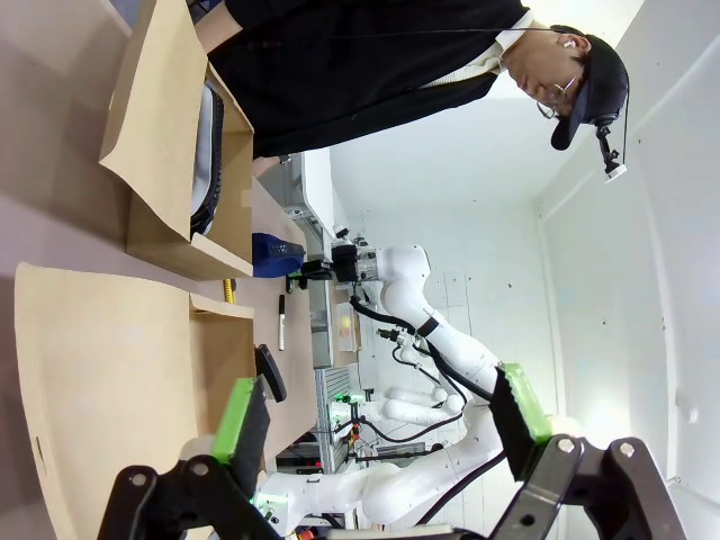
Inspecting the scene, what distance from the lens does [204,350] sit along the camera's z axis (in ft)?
1.825

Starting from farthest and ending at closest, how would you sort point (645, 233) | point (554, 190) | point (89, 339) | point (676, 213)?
1. point (554, 190)
2. point (645, 233)
3. point (676, 213)
4. point (89, 339)

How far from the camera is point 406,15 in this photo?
604 millimetres

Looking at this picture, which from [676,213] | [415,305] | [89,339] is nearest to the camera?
[89,339]

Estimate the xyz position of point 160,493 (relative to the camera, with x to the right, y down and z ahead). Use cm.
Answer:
(-5.1, 5.5, 8.5)

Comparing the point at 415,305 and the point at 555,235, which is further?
the point at 555,235

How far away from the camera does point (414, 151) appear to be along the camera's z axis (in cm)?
279.9

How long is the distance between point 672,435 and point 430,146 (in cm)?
237.5

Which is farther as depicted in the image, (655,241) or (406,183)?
(406,183)

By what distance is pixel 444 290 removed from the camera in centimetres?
316.8

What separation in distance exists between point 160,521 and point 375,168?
10.041 feet

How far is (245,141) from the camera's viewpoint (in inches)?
23.40

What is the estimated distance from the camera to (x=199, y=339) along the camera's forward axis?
21.67 inches

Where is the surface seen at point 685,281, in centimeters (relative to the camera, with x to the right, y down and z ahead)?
(155.3, 2.8, 150.5)

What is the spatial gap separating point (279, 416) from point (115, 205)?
2.005ft

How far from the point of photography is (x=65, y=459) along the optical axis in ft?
0.631

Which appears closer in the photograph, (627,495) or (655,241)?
(627,495)

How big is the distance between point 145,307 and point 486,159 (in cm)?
287.9

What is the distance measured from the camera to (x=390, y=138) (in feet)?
8.817

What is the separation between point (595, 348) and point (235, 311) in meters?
2.599

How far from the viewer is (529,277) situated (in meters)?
3.137

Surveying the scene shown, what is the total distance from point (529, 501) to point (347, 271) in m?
0.941

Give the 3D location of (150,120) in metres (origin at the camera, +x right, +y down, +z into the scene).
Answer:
(-0.167, -0.124, 0.280)
